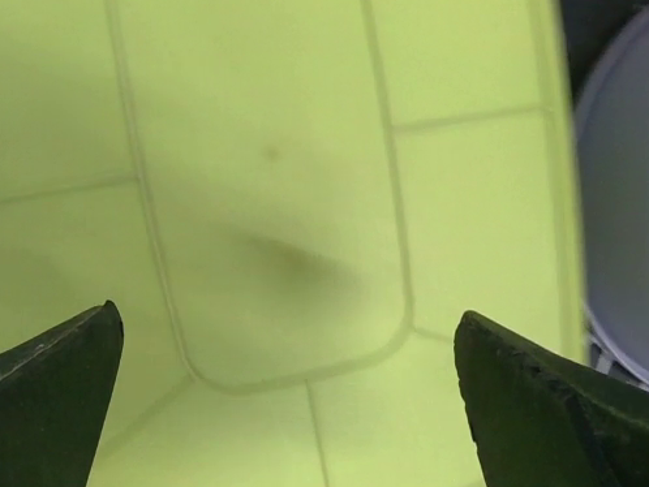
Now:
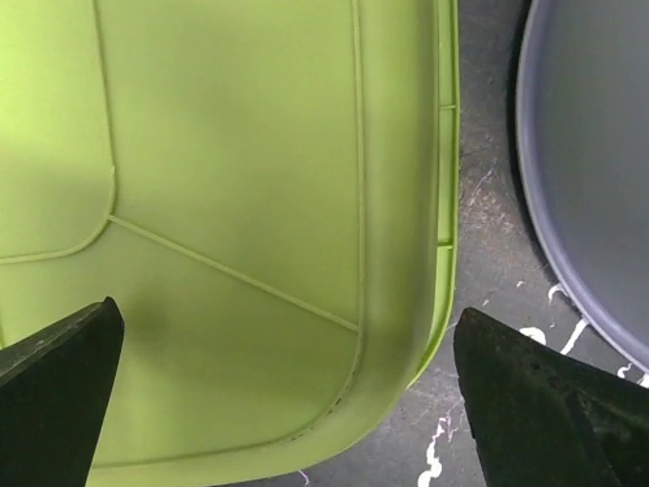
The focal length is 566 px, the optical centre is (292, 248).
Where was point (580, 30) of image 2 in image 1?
[586, 171]
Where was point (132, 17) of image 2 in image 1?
[417, 199]
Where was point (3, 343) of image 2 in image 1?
[325, 444]
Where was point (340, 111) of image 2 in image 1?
[540, 249]
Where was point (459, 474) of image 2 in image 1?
out of view
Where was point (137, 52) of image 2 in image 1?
[419, 221]
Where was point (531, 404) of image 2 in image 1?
on the gripper
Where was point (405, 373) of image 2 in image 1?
hidden
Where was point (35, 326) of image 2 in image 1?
[350, 425]
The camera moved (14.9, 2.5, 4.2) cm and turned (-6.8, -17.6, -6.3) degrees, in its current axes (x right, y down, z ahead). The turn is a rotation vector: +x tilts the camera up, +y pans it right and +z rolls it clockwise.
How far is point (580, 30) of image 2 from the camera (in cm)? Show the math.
Same point in image 1: (586, 171)
Lens distortion: small
With the camera's turn undone = (586, 171) rotated by (6.8, 17.6, 6.3) degrees = (885, 125)
Disparity in x = 885 - 580 = 305 px
Pixels from centre = 885 - 292 = 593 px
Depth = (focal length * move right - pixels from centre * move ahead) / disparity = (566 * 14.9 - 593 * 4.2) / 305 = (8433.4 - 2490.6) / 305 = 5942.8 / 305 = 19.5 cm
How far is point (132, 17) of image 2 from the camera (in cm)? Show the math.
Same point in image 1: (417, 199)
Lens distortion: small
With the camera's turn undone = (417, 199) rotated by (6.8, 17.6, 6.3) degrees = (633, 146)
Disparity in x = 633 - 132 = 501 px
Pixels from centre = 633 - 292 = 341 px
Depth = (focal length * move right - pixels from centre * move ahead) / disparity = (566 * 14.9 - 341 * 4.2) / 501 = (8433.4 - 1432.2) / 501 = 7001.2 / 501 = 14.0 cm
